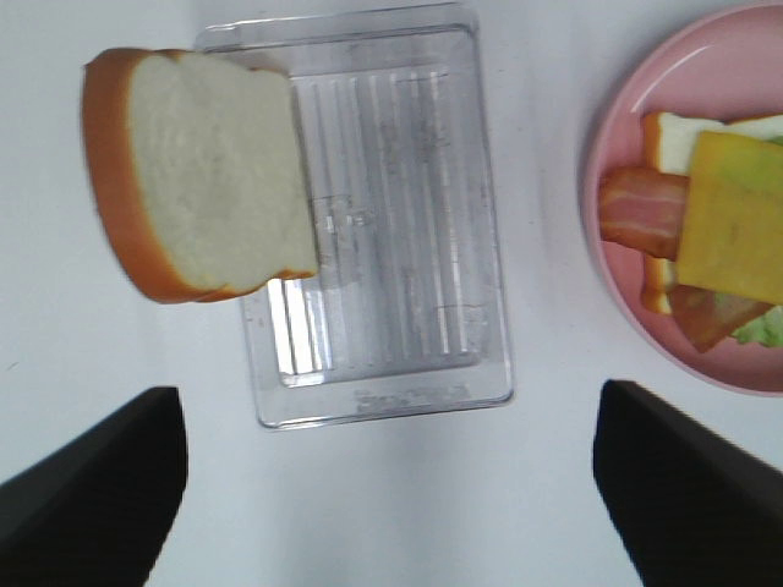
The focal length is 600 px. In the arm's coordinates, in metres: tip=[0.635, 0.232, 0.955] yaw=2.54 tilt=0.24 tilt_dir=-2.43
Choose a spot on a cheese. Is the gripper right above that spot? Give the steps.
Cheese: at (732, 225)
Where the gripper would land: (356, 271)
Gap right in the image ≈ 0.194 m
Gap up in the image ≈ 0.030 m
Image right, in the arm's axes = (cos(yaw), sin(yaw)) = (cos(2.54), sin(2.54)) = (-0.824, 0.566)
Image up, in the arm's axes = (-sin(yaw), cos(yaw)) = (-0.566, -0.824)
Move = gap right · image right + gap up · image up = 0.194 · (-0.824, 0.566) + 0.030 · (-0.566, -0.824) = (-0.177, 0.085) m
New position = tip + move = (0.635, 0.232) + (-0.177, 0.085) = (0.458, 0.317) m
Length of the move = √((-0.177)² + 0.085²) = 0.196 m
Lined up (within 0.02 m)? 0.196 ≥ 0.02, so no
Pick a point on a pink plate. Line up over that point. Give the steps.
Pink plate: at (718, 70)
Where the gripper would land: (356, 271)
Gap right in the image ≈ 0.200 m
Gap up in the image ≈ 0.114 m
Image right, in the arm's axes = (cos(yaw), sin(yaw)) = (cos(2.54), sin(2.54)) = (-0.824, 0.566)
Image up, in the arm's axes = (-sin(yaw), cos(yaw)) = (-0.566, -0.824)
Move = gap right · image right + gap up · image up = 0.200 · (-0.824, 0.566) + 0.114 · (-0.566, -0.824) = (-0.229, 0.019) m
New position = tip + move = (0.635, 0.232) + (-0.229, 0.019) = (0.406, 0.251) m
Length of the move = √((-0.229)² + 0.019²) = 0.230 m
Lined up before moving (within 0.02 m)? 0.230 ≥ 0.02, so no
